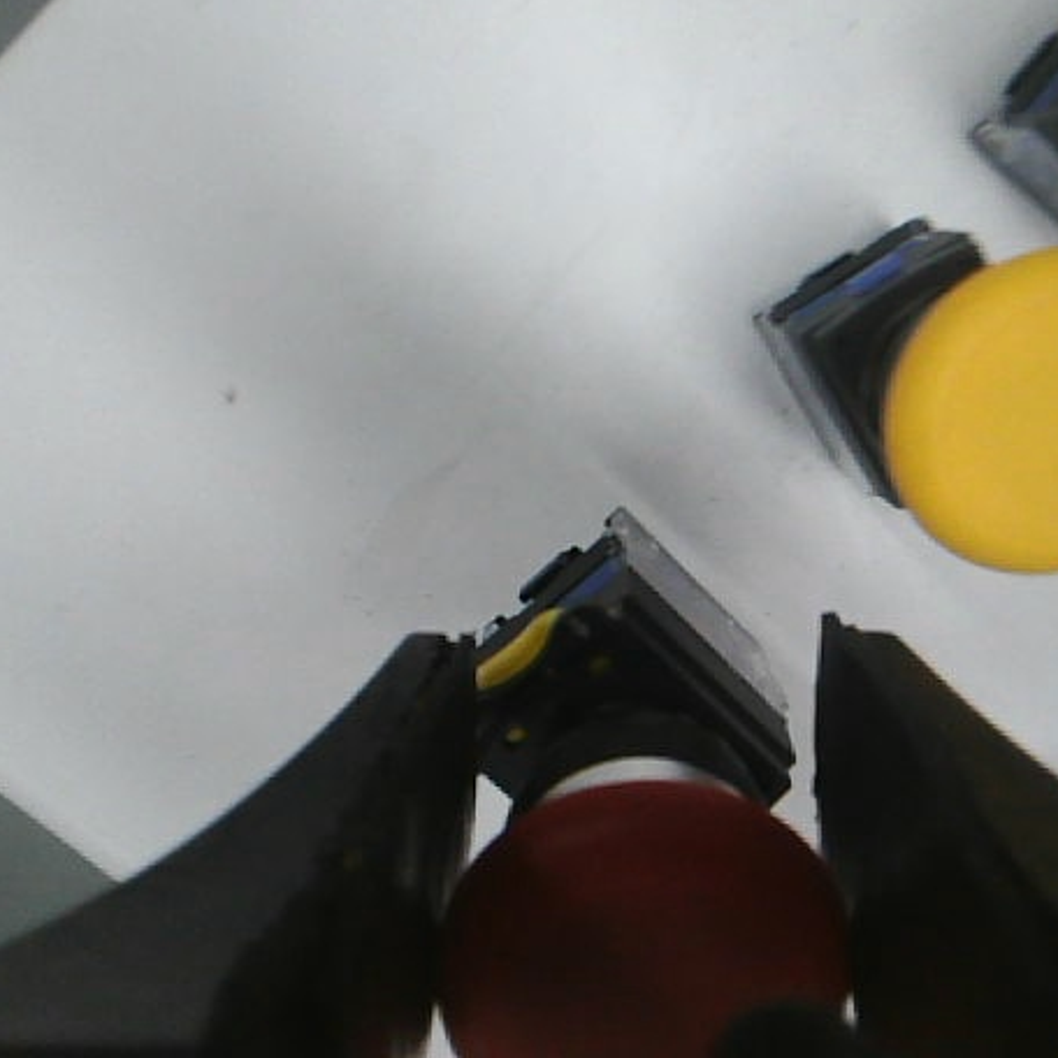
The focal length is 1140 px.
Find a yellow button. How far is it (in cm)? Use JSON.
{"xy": [1049, 397], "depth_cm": 12.9}
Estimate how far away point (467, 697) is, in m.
0.12
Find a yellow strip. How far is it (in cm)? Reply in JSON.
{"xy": [497, 669], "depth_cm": 15.1}
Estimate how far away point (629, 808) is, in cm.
10.4
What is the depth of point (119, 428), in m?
0.19
